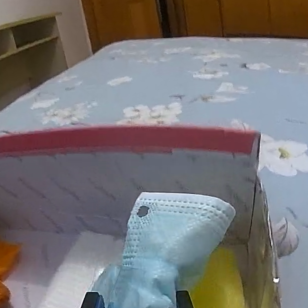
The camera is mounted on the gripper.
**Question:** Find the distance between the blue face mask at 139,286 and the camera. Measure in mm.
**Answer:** 96 millimetres.

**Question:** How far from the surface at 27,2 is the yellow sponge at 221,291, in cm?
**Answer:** 266.7 centimetres.

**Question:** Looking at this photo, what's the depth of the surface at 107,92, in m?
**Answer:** 0.563 metres.

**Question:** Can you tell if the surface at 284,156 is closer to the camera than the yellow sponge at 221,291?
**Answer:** Nope.

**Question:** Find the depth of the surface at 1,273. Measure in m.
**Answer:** 0.185 metres.

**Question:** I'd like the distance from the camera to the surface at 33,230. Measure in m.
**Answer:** 0.228 metres.

